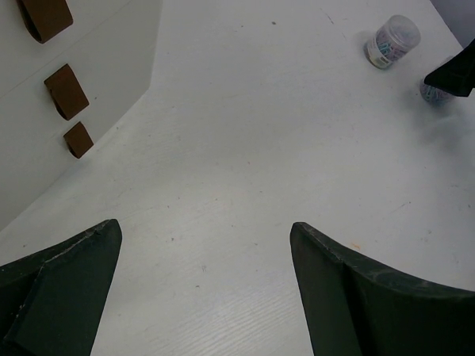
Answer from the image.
Prompt: how far from the drawer at 17,151 are the gripper tips right now
In millimetres, please. Digits only.
Response: 159

